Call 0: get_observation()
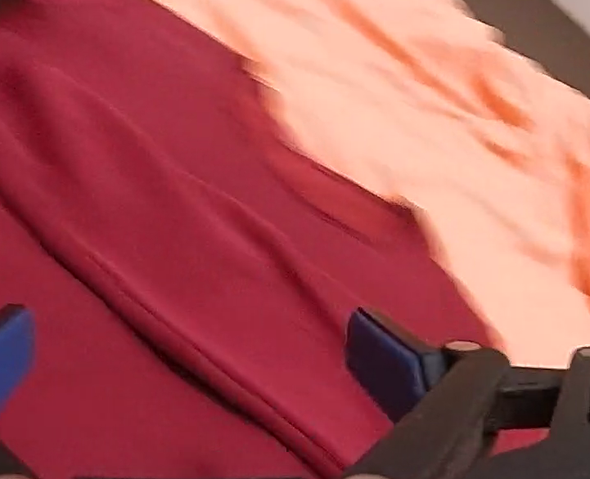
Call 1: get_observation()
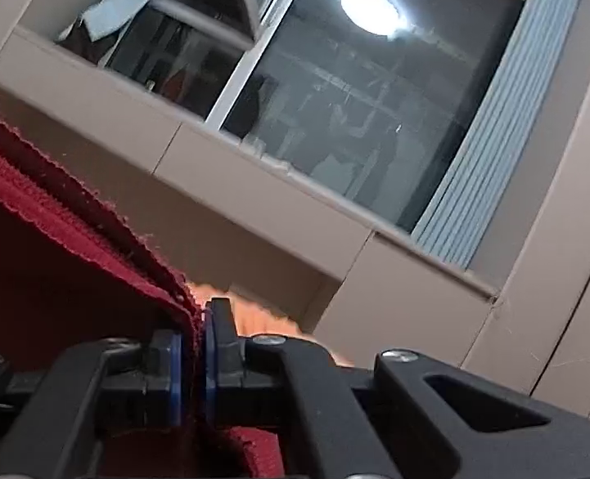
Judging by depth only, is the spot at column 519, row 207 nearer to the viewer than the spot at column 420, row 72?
yes
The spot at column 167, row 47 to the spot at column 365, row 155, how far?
roughly 1.047 m
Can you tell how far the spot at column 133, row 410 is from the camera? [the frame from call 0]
roughly 0.199 m
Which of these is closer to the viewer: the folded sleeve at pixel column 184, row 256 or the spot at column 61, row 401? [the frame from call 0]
the spot at column 61, row 401
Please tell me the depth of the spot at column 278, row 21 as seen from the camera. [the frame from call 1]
roughly 2.577 m
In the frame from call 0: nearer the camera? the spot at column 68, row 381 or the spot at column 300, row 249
the spot at column 68, row 381
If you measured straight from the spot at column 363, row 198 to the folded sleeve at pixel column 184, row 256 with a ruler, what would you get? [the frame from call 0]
roughly 0.199 m
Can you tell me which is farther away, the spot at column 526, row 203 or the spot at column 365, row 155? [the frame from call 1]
the spot at column 365, row 155
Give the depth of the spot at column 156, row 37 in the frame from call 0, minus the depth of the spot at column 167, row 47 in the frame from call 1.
-2.248 m
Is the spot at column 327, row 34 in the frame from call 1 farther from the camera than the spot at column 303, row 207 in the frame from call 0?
yes
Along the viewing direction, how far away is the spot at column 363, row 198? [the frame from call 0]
roughly 0.440 m
